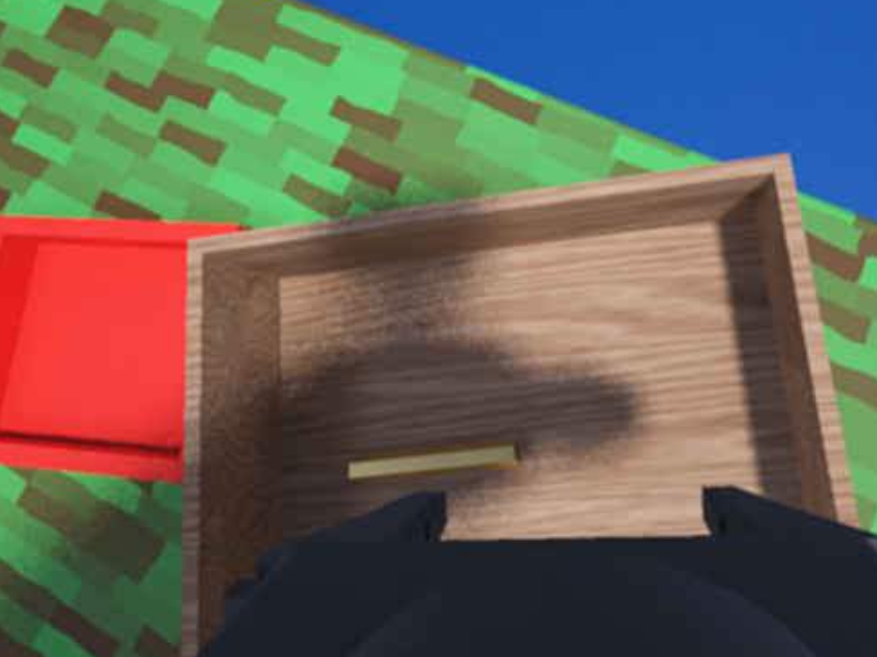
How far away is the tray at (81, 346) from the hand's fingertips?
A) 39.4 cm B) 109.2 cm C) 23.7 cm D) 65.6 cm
C
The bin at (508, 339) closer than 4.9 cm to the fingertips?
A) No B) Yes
A
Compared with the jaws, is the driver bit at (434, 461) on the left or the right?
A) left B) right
A
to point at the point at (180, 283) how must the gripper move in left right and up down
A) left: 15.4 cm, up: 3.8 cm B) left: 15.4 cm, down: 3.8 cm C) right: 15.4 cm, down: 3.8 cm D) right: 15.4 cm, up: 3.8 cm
A
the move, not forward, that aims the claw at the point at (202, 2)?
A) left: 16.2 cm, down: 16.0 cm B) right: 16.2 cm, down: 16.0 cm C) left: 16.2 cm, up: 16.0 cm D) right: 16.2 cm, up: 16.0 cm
C
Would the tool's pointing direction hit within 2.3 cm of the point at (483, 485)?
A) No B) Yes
A
